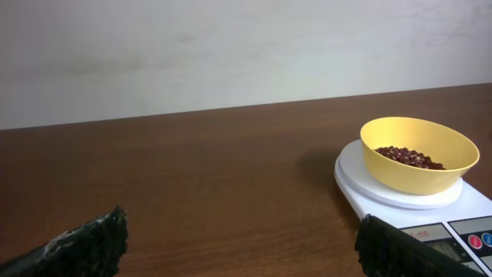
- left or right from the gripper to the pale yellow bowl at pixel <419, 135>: right
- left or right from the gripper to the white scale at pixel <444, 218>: right
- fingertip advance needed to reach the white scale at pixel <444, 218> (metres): 0.13
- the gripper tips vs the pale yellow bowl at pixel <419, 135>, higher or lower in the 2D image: lower
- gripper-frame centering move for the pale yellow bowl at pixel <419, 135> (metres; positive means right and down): [0.24, 0.07]
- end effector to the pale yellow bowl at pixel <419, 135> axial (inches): 9
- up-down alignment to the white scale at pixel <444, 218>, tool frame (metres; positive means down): 0.13
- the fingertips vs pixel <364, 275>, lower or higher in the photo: higher
